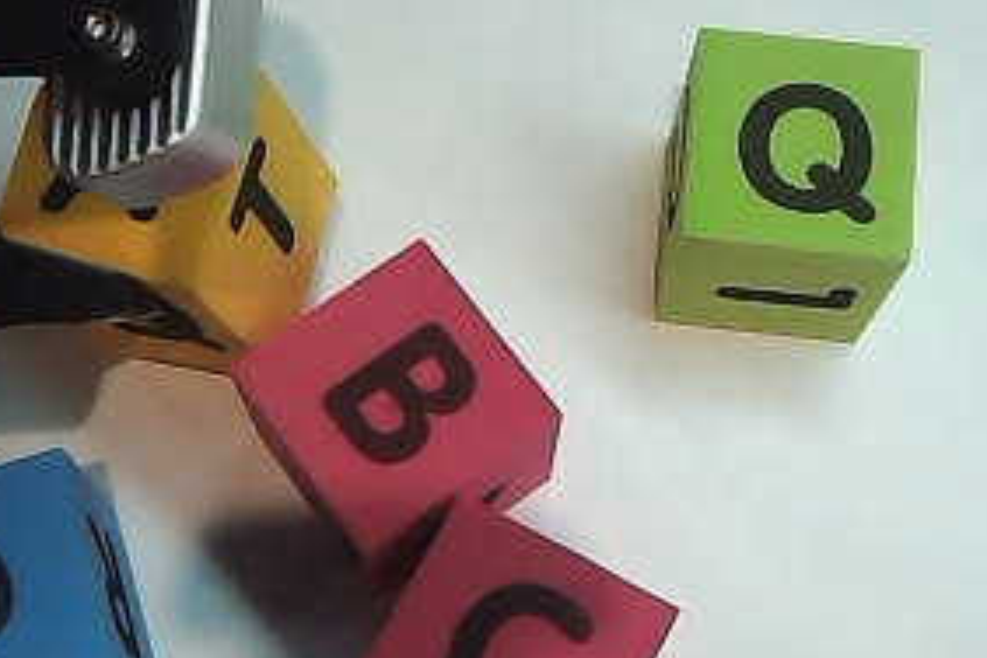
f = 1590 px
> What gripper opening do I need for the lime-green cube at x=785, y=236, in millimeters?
I'd say 53mm.
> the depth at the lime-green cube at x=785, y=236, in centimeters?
Roughly 34.2cm.
